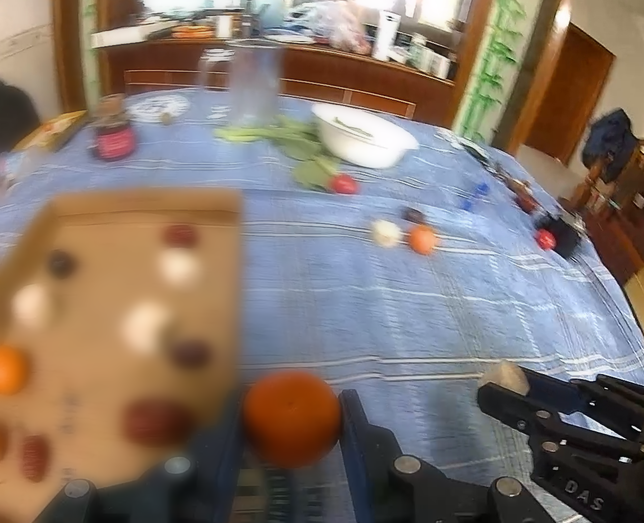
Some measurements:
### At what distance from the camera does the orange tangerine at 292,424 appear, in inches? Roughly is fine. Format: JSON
{"answer_in": 4}

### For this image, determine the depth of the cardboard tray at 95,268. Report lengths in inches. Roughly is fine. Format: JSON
{"answer_in": 10}

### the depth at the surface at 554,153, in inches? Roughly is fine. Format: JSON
{"answer_in": 157}

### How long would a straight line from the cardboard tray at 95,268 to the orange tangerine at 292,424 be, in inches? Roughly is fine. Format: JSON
{"answer_in": 10}

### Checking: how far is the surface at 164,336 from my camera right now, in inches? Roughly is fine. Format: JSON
{"answer_in": 8}

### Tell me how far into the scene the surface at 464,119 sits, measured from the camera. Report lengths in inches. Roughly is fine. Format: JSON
{"answer_in": 43}

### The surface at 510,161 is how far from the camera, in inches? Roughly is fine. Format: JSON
{"answer_in": 27}

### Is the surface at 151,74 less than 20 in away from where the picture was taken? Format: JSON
{"answer": false}

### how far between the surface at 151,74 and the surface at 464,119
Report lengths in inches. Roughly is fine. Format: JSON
{"answer_in": 43}

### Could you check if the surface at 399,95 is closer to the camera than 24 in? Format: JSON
{"answer": false}

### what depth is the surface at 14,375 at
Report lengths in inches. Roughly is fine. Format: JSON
{"answer_in": 6}

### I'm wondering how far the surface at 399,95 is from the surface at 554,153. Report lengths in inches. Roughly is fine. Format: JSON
{"answer_in": 179}

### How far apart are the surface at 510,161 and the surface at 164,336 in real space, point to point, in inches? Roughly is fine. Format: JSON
{"answer_in": 30}

